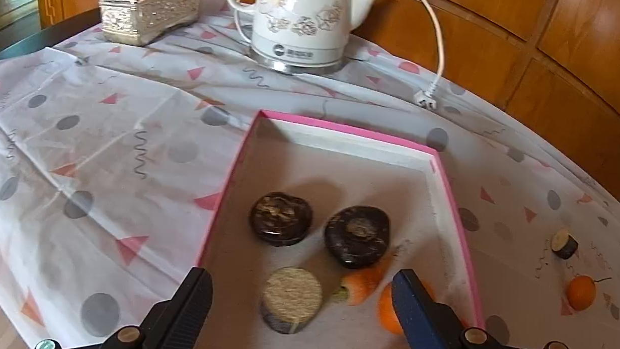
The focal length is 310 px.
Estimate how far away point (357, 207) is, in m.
0.222
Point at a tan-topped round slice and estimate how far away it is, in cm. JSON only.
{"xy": [292, 299], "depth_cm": 16.4}
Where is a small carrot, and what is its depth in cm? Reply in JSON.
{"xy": [362, 284], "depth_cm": 18.4}
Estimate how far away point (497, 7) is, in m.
0.351
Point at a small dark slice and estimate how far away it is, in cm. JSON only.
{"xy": [564, 244], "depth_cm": 26.1}
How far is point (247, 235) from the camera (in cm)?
21.8
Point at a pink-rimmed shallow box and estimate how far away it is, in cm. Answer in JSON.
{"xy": [450, 201], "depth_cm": 24.8}
